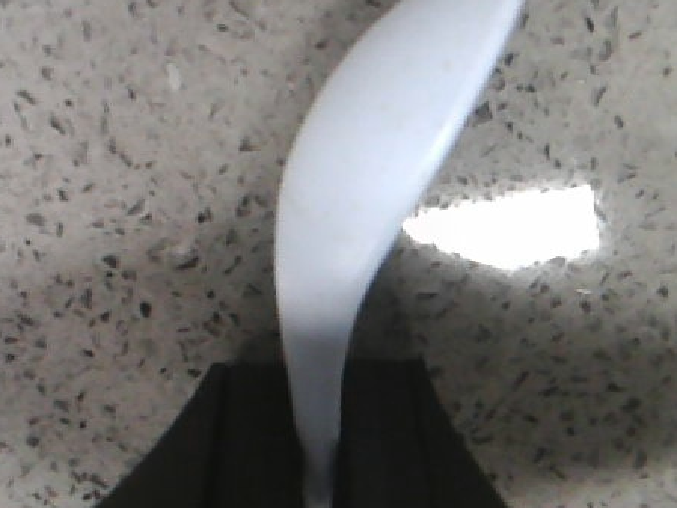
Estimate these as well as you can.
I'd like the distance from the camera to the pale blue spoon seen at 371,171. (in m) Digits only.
0.090

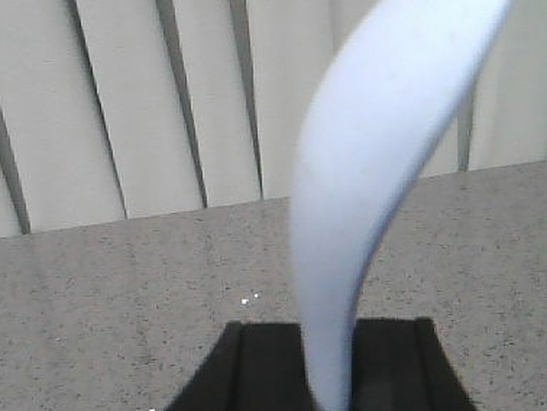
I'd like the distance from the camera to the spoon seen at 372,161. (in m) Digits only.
0.090

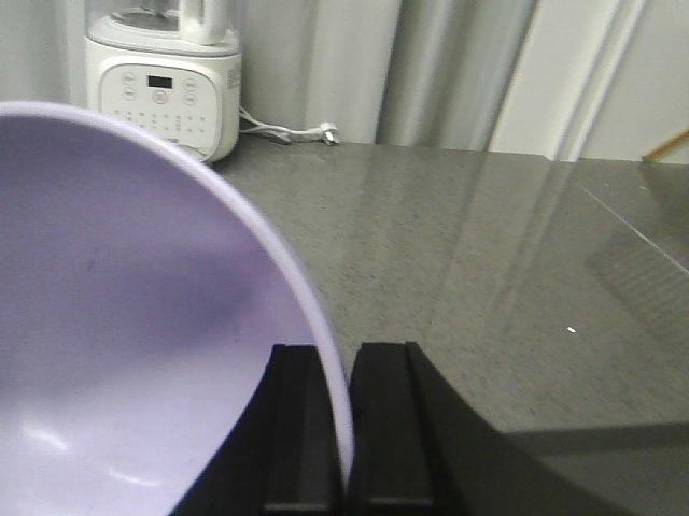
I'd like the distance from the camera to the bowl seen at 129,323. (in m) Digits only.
0.151

